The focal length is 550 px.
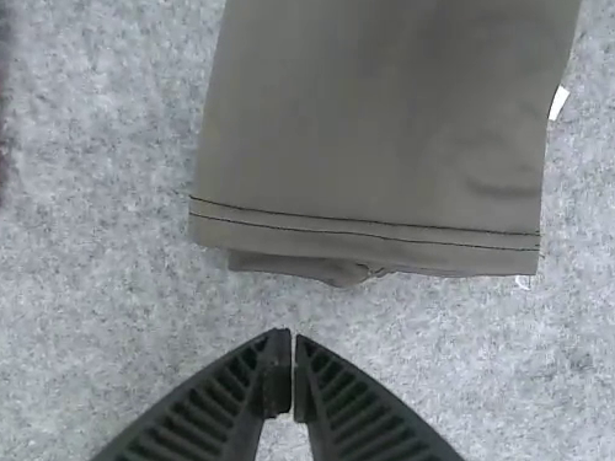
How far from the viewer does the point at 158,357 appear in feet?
0.881

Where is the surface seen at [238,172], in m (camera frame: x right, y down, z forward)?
(-0.030, -0.025, 0.239)

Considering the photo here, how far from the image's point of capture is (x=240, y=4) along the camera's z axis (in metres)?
0.236

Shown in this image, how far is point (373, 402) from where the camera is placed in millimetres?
106

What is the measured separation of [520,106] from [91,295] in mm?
210

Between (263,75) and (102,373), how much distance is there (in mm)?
157

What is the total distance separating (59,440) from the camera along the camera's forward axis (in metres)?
0.267

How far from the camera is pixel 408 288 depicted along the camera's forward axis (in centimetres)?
28.0

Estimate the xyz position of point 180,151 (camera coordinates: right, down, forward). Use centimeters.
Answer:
(-5.8, -3.6, 25.8)

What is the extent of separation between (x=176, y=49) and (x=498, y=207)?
6.23 inches

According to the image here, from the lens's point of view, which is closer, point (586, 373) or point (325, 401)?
point (325, 401)

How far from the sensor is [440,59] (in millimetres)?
241

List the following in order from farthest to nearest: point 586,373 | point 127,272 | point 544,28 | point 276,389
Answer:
point 586,373, point 127,272, point 544,28, point 276,389

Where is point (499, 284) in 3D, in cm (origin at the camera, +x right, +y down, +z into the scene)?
(10.1, 2.8, 28.5)

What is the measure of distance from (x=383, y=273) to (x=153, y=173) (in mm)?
115

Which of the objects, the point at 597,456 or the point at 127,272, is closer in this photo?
the point at 127,272

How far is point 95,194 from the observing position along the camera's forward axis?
0.841 ft

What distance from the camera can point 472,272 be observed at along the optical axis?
0.242 m

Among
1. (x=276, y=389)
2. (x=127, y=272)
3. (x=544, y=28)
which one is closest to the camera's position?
(x=276, y=389)

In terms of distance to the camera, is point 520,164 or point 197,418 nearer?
point 197,418

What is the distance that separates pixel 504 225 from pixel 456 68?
7.1cm

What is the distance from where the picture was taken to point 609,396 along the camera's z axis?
0.300 m

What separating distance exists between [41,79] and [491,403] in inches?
10.63
